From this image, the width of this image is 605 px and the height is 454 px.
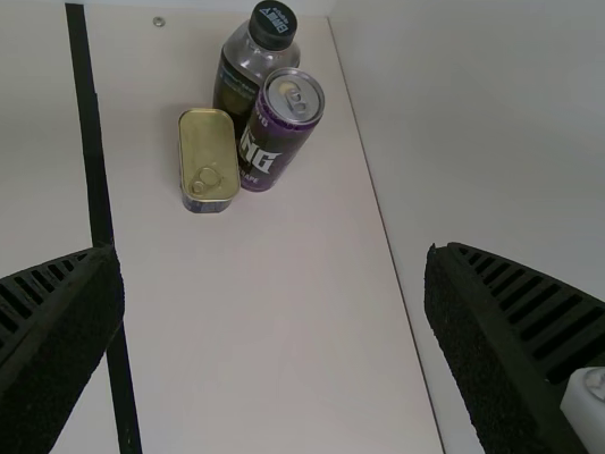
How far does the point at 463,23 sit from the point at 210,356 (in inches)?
15.33

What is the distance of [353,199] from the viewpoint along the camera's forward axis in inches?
21.27

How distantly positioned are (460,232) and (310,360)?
0.657 ft

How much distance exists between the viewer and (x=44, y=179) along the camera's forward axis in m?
0.43

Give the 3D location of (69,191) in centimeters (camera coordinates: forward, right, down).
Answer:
(43.8, -22.9, -3.5)

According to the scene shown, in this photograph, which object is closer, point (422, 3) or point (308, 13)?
point (422, 3)

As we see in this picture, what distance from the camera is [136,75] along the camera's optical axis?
1.632 feet

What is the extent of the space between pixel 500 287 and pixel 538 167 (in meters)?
0.30

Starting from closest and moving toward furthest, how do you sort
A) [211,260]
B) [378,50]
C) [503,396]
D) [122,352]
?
[503,396] < [122,352] < [211,260] < [378,50]

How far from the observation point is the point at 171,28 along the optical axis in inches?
20.81

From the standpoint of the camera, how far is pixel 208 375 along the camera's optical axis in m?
0.43

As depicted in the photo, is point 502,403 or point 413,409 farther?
point 413,409

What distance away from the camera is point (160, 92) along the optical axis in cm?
50.0

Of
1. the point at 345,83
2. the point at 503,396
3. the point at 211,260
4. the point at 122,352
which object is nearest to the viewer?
the point at 503,396

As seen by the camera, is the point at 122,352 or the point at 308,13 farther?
the point at 308,13

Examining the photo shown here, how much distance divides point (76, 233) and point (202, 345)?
163 millimetres

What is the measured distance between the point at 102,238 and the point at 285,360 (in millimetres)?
218

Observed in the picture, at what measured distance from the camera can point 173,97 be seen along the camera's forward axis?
50.4cm

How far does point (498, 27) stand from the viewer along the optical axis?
363 mm

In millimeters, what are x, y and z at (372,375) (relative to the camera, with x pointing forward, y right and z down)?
(481, 76, 160)

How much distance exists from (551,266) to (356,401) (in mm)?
238

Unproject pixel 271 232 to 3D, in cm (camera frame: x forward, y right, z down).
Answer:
(49.3, -3.4, 0.6)

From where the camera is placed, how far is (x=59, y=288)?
0.09m
